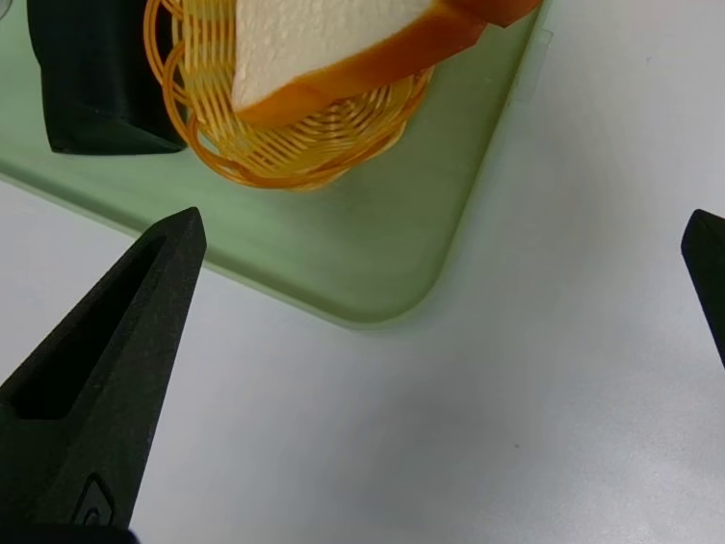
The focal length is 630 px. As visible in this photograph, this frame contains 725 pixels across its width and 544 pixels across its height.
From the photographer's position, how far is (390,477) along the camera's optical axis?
0.253m

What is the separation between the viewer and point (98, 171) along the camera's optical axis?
30.2 centimetres

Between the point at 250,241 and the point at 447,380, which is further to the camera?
the point at 250,241

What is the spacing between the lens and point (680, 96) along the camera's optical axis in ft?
0.760

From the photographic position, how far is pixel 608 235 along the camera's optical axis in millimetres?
236

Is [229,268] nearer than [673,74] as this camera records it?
No

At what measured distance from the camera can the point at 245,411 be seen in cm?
27.4

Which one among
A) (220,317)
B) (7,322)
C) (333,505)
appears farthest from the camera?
(7,322)

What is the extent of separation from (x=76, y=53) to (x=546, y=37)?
0.195m

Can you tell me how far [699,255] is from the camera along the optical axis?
0.105m

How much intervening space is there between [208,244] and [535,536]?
7.14 inches

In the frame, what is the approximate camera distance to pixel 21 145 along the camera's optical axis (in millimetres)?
316

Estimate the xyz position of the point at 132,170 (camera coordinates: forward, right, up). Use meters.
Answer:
(0.296, -0.108, 0.048)

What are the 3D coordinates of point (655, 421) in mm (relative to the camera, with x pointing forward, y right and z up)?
(226, 108, -55)

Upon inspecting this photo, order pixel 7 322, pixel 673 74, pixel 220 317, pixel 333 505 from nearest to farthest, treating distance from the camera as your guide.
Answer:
pixel 673 74 < pixel 333 505 < pixel 220 317 < pixel 7 322

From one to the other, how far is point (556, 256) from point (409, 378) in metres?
0.076

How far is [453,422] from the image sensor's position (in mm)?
248

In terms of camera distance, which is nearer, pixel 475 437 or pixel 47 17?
pixel 475 437

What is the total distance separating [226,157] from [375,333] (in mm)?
92

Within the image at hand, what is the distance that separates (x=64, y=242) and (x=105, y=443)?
0.255 m

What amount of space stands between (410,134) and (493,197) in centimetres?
4.4

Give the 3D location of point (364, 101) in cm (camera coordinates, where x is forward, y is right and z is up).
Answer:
(23.4, 0.1, 6.4)

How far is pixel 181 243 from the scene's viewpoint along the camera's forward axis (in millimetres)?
109
